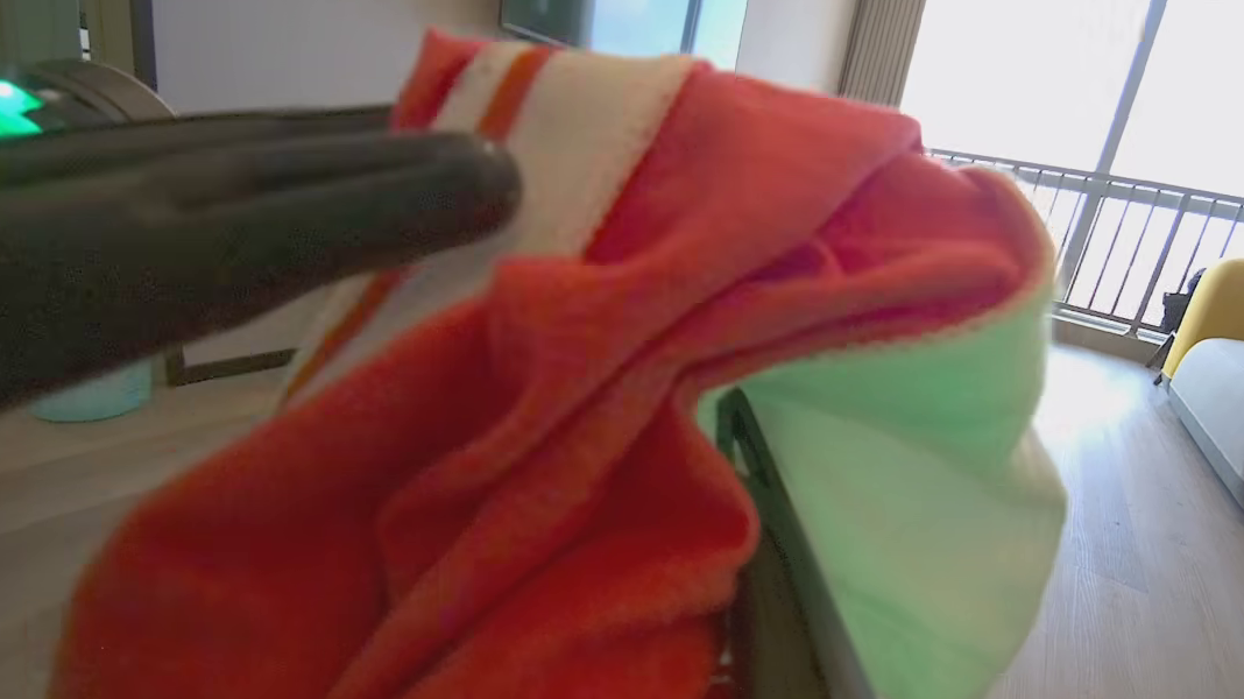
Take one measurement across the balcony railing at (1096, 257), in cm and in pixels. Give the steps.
Actual span ≈ 73.8 cm
Edge pixels: (1088, 315), (1109, 176)
Span in pixels = √((1109 − 1088)² + (315 − 176)²) = 141 px
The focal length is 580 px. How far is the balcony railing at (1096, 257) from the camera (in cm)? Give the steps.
Distance from the camera = focal length × actual span / span in pixels = 580 × 73.8 / 141 = 303.6 cm
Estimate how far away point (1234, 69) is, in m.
2.608
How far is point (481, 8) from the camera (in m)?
1.456
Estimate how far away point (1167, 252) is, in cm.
286.0
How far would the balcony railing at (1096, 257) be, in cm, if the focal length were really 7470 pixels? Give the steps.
Distance from the camera = focal length × actual span / span in pixels = 7470 × 73.8 / 141 = 3909.8 cm
